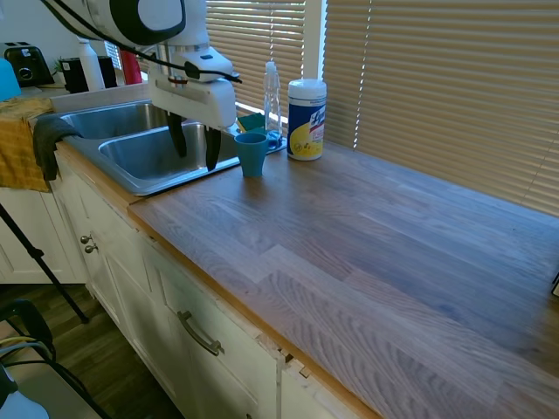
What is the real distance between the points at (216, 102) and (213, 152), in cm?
11.4
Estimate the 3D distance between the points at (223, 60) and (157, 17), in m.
0.123
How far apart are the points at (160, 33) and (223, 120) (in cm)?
15.1
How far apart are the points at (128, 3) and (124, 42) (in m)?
0.061
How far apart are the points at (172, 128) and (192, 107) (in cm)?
9.9
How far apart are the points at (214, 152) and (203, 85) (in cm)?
13.1
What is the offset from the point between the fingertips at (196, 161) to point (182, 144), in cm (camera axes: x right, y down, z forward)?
-3.1, -3.4, 0.5
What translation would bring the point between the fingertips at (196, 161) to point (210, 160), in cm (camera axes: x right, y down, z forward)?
3.6, 0.4, -4.3
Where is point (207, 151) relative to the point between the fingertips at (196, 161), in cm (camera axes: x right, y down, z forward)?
3.2, -1.0, -5.2
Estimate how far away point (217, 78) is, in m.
0.536
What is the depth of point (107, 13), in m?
0.433
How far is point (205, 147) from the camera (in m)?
0.631
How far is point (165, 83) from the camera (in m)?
0.615
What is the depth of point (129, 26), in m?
0.438
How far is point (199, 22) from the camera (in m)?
0.527
